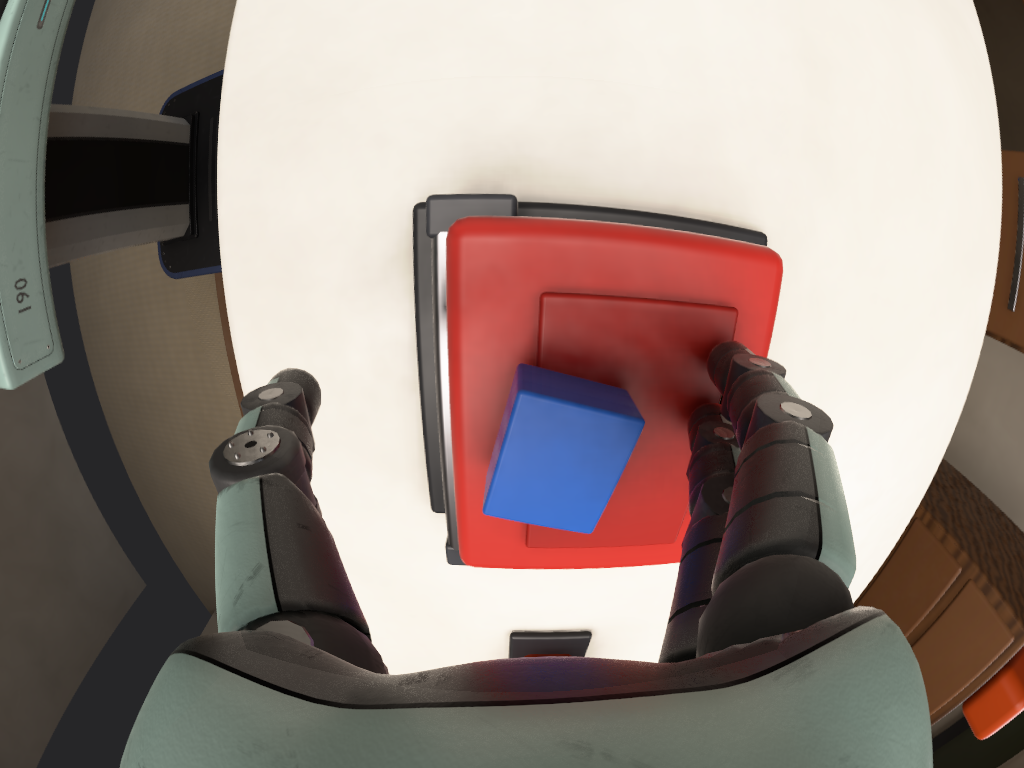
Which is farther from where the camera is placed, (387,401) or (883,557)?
(883,557)

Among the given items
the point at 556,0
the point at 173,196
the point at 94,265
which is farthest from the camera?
the point at 94,265

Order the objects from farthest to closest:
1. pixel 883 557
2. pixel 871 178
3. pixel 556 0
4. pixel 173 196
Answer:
pixel 173 196
pixel 883 557
pixel 871 178
pixel 556 0

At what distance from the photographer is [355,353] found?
0.245 meters

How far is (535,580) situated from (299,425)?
0.942 ft

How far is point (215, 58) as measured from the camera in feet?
2.130

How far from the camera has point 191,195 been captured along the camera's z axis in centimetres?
59.6

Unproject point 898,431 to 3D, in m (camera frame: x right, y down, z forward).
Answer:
(0.403, 0.050, 0.266)

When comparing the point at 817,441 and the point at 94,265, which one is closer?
the point at 817,441

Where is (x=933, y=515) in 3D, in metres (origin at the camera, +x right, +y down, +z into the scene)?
(1.064, 0.332, 0.534)

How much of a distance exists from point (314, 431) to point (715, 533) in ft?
0.893

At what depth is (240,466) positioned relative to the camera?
0.256 feet

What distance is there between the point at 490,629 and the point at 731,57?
53.9 cm

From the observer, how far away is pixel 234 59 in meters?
0.157

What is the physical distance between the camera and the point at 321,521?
0.077 m

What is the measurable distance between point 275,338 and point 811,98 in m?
0.417

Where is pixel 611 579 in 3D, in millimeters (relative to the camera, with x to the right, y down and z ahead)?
(93, 183, 328)

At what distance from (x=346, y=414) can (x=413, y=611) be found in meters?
0.236

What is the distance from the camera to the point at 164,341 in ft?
3.332

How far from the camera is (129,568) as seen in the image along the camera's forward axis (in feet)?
5.351

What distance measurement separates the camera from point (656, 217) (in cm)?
19.9

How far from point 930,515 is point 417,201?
4.066 ft

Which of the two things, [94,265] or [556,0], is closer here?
[556,0]
